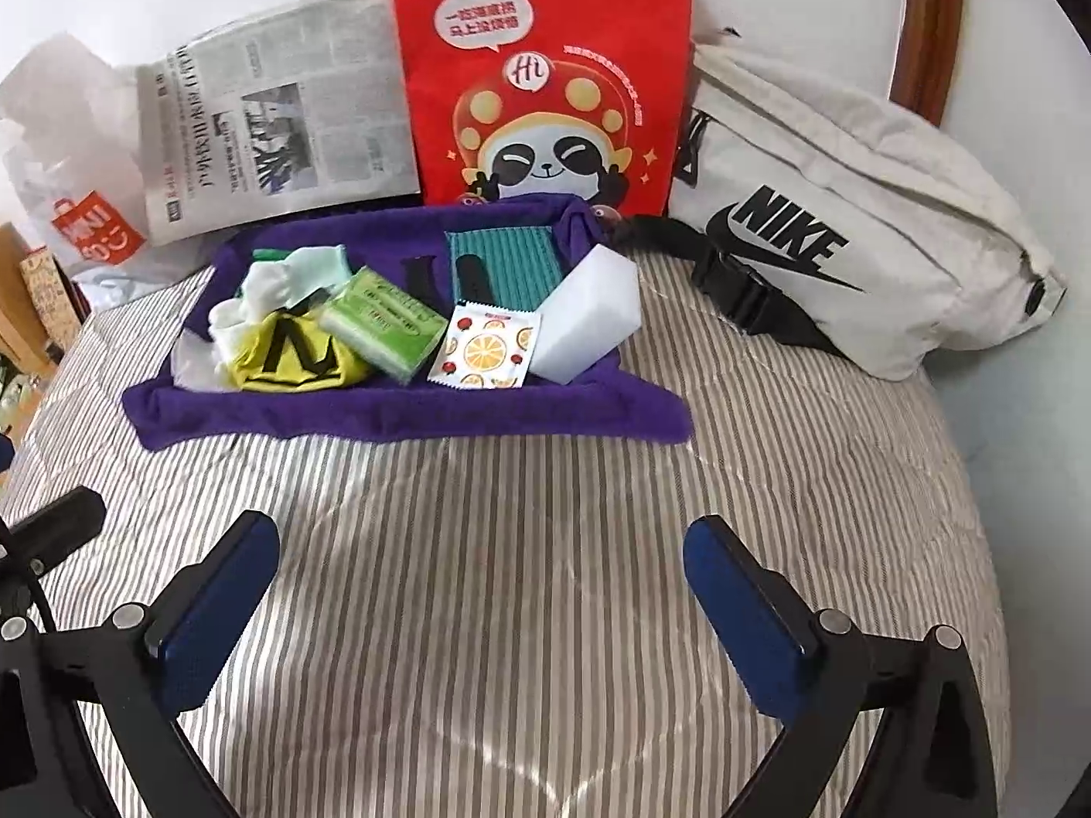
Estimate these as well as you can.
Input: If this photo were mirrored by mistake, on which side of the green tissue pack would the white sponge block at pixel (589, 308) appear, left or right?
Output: Left.
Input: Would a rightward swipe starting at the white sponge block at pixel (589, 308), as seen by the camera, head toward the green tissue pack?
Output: No.
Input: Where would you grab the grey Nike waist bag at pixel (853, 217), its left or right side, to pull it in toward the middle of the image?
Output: Left.
